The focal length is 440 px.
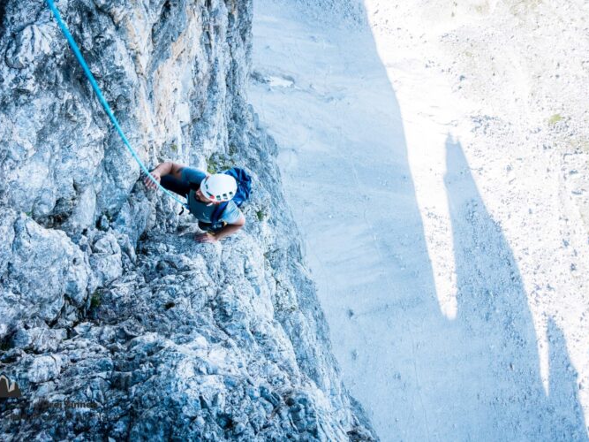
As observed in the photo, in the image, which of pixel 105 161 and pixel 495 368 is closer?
pixel 105 161

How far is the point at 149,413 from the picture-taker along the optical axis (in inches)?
176

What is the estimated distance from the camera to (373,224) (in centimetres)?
2009

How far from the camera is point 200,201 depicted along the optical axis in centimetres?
738

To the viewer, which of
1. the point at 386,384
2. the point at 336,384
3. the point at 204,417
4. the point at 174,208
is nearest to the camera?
the point at 204,417

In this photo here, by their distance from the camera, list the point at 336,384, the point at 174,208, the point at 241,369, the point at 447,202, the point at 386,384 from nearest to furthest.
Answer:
1. the point at 241,369
2. the point at 174,208
3. the point at 336,384
4. the point at 386,384
5. the point at 447,202

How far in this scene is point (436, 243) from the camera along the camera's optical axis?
1994 centimetres

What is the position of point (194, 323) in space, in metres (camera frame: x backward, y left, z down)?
(-6.70, 1.51, 1.54)

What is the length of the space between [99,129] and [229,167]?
660cm

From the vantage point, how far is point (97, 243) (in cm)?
671

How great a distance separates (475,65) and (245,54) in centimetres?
1564

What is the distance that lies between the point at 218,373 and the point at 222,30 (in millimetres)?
10624

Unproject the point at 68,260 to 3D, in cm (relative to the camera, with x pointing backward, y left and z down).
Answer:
(-595, 302, 53)

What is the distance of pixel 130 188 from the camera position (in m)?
7.53

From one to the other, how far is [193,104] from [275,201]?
208 inches

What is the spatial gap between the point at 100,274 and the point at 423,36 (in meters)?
26.2

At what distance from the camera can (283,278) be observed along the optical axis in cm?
1189

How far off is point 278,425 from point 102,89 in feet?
16.9

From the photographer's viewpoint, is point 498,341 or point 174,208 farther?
point 498,341

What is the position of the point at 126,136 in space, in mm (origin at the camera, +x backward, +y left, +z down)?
(-7126, 2691, -1352)

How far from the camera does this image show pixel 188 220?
9521 mm

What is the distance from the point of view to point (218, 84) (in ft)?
41.3

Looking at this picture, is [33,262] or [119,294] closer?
[33,262]
